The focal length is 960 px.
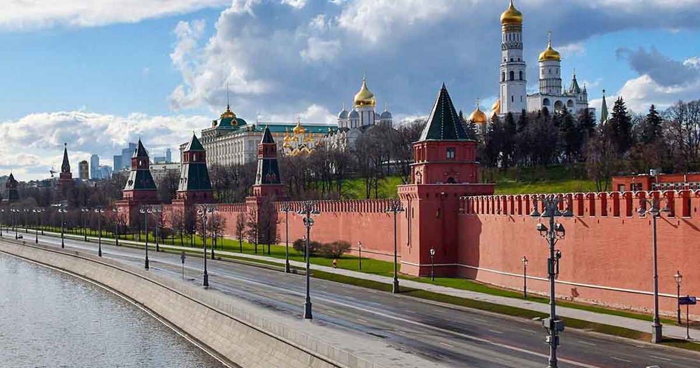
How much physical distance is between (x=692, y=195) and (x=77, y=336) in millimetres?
27940

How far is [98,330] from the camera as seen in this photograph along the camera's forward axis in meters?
46.2

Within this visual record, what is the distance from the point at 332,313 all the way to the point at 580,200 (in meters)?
12.9

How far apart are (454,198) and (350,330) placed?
24.2m

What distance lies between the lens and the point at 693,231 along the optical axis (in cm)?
3619

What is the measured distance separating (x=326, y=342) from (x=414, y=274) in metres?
29.6

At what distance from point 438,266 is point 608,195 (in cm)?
1650

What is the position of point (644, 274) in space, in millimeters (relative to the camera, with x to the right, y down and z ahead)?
(11830, 3616, 38375)

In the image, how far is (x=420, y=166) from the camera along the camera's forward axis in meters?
57.8

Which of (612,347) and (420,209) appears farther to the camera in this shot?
(420,209)

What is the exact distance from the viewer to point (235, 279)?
56.2 meters

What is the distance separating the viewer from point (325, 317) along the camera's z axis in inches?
1495

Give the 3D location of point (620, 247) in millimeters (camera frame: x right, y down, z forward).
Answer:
(11324, 2651, 40062)

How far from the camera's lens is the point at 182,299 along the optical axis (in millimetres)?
46188

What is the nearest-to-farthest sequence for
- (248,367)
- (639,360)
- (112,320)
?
(639,360) < (248,367) < (112,320)

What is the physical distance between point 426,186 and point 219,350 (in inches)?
855

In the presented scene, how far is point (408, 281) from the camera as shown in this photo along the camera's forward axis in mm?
52969

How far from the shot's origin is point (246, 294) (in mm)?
47500

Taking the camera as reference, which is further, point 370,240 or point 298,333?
point 370,240

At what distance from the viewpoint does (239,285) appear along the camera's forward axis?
171 feet

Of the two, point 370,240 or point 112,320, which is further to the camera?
point 370,240

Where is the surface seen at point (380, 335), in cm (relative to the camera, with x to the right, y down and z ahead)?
(105, 519, 3278)

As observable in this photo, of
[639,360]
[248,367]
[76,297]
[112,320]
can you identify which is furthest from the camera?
[76,297]
